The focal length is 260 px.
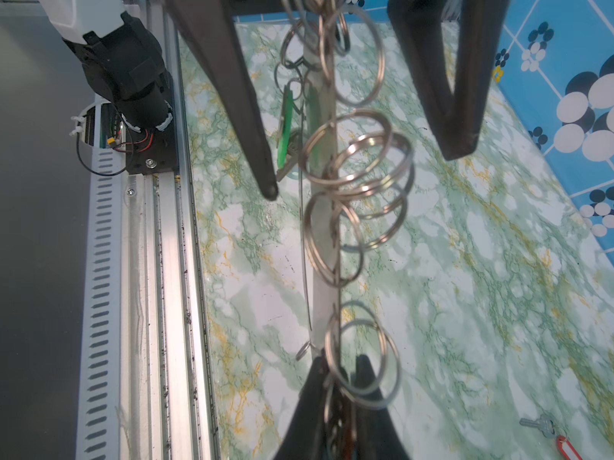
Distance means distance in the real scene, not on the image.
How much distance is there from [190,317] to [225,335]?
0.051 metres

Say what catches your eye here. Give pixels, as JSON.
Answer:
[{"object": "green tag", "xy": [285, 131]}]

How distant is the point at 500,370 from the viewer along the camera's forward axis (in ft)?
1.149

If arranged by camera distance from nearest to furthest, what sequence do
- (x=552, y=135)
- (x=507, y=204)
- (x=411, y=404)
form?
1. (x=411, y=404)
2. (x=507, y=204)
3. (x=552, y=135)

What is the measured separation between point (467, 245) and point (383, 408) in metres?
0.433

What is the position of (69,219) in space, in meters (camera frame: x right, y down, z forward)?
(-0.320, -0.014, 0.395)

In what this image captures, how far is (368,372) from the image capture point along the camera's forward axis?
82mm

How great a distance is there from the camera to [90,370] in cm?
33.4

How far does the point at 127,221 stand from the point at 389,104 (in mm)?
504

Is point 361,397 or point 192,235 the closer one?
point 361,397

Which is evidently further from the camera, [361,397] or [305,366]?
[305,366]

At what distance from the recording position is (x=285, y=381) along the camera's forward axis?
1.104ft

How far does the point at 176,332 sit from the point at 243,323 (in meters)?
0.080

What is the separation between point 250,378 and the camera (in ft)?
1.102

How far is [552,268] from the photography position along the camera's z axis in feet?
1.351

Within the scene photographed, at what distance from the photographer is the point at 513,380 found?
13.63 inches

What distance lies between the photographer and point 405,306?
37.6 cm

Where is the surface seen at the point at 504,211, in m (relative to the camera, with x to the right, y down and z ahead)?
(0.374, -0.033, 0.446)
